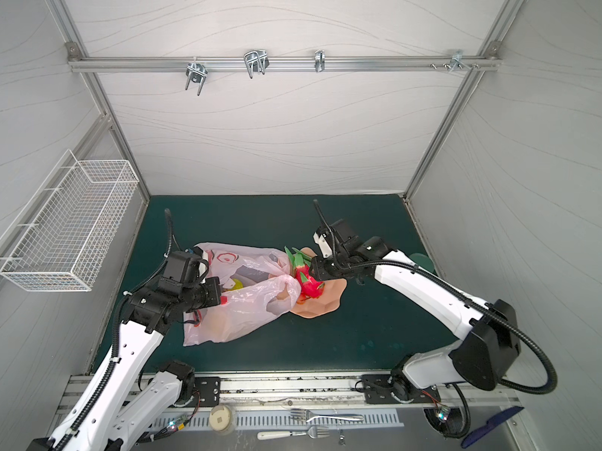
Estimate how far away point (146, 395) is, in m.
0.563
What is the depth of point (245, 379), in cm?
78.1
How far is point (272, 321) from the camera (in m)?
0.762
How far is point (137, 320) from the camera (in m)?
0.467
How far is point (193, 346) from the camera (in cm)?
82.4
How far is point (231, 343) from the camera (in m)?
0.790
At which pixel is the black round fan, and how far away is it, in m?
(447, 420), 0.734 m
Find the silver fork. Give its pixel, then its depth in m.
(308, 416), 0.699 m
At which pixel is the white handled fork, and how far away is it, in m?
(315, 432), 0.699 m
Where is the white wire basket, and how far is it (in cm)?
(79, 210), 75.9 cm
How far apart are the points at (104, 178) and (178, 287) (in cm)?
49.6
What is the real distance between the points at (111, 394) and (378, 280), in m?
0.503
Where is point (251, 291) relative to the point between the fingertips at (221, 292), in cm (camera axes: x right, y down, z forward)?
8.3, -0.9, -2.9
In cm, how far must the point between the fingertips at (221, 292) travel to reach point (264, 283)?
12.5
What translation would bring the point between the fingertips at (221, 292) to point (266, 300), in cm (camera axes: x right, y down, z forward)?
12.4, 1.0, -4.1
